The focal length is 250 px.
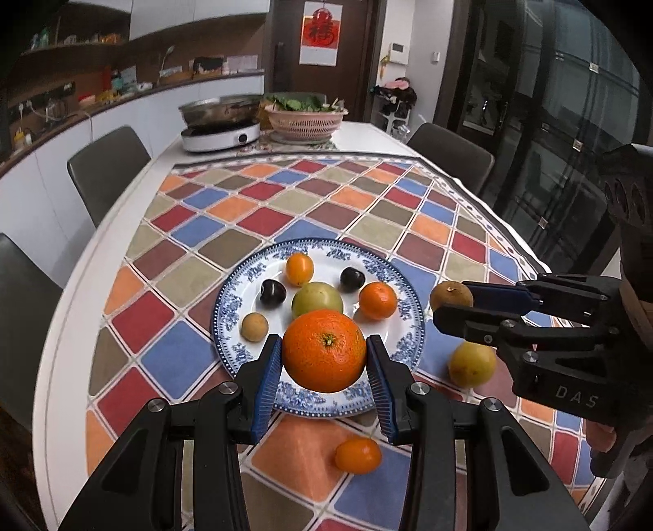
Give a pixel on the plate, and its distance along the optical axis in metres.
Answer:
[229,323], 0.229 metres

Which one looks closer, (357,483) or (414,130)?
(357,483)

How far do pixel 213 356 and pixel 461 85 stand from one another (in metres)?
2.125

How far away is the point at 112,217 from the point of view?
36.3 cm

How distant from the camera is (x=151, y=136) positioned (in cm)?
129.2

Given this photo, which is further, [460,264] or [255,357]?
[460,264]

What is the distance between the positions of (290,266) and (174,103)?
5.970 feet

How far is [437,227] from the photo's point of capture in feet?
1.333

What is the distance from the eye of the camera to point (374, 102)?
1.827 metres

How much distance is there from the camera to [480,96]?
5.539 feet

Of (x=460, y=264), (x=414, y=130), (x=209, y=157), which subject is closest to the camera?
(x=460, y=264)

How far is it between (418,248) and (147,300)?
0.377 metres

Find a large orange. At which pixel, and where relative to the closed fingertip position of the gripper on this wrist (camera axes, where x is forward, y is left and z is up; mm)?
(325, 355), offset (-33, -1, 3)

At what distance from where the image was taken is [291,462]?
6.17 inches

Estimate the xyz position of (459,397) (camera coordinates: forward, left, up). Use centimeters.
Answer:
(20.0, -13.3, -11.7)

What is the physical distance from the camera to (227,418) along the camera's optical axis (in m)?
0.064

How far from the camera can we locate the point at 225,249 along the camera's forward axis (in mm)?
319

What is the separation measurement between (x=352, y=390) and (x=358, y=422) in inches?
1.14

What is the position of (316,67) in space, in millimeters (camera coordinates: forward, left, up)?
(1626, 63, 1842)
